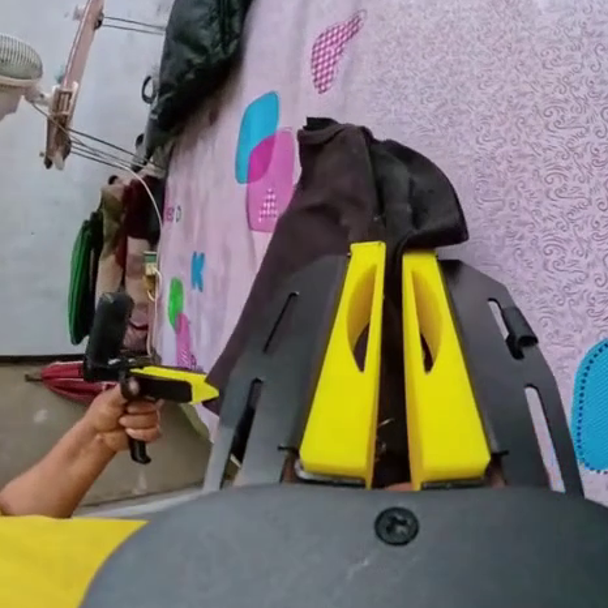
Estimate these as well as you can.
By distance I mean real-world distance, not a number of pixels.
### How far would I have to move to get from pixel 133,242 to pixel 395,4 in a straight line?
139.7 centimeters

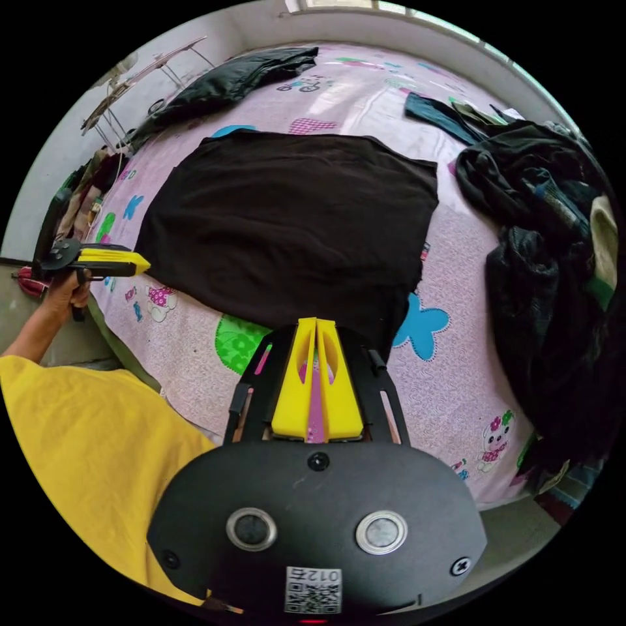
### How far would I have to move to get from pixel 168,289 to pixel 183,180 in a straight line?
29.4 centimeters

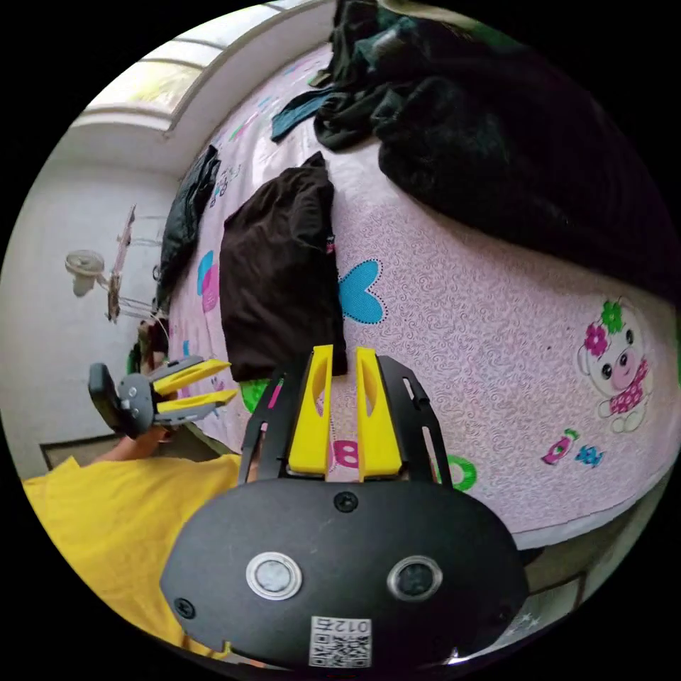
### How far would I have to move to get from pixel 357,247 to pixel 415,267 in a straight line?
9.3 centimeters

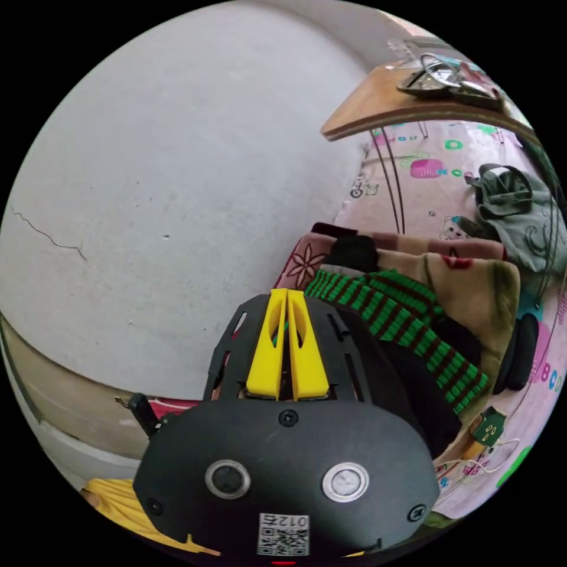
### How far would I have to move to get from pixel 183,221 to pixel 185,211 in a straight line?
2.9 centimeters

